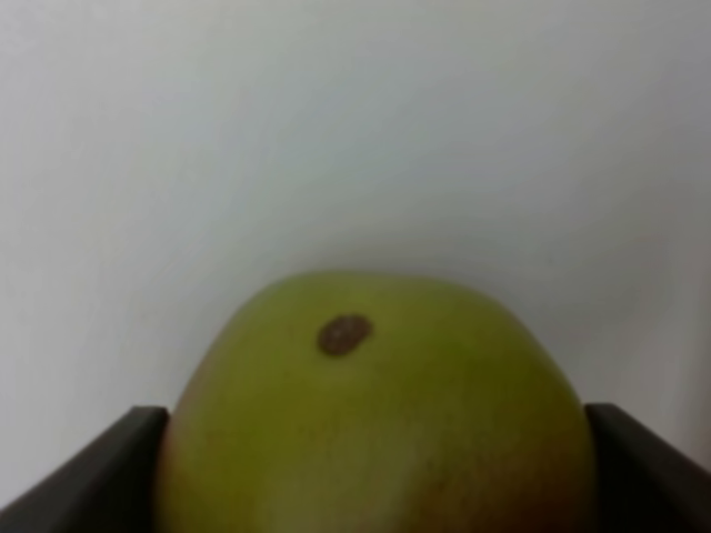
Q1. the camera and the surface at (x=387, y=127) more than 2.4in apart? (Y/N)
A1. Y

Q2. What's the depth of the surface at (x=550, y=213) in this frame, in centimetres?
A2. Estimated at 14.1cm.

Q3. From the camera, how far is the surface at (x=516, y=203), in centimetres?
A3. Around 13.9cm.

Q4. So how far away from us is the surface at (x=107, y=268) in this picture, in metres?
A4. The camera is 0.131m from the surface at (x=107, y=268).

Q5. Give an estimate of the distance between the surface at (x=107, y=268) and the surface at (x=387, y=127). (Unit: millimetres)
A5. approx 61mm

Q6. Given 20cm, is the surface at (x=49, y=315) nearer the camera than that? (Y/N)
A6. Y

